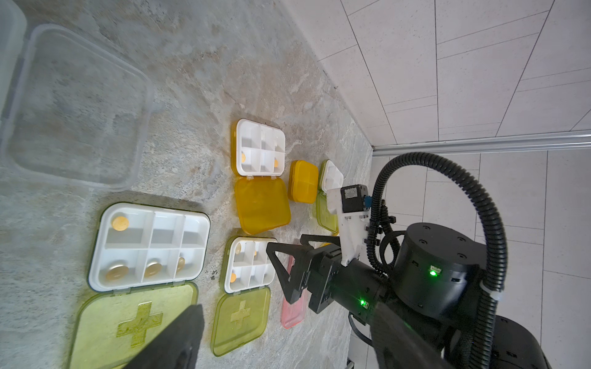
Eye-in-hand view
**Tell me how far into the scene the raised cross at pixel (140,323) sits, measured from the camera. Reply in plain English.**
About 19.1cm.

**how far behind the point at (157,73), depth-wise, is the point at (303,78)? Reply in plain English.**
I'd say 18.1cm.

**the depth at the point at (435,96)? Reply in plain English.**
Around 47.4cm.

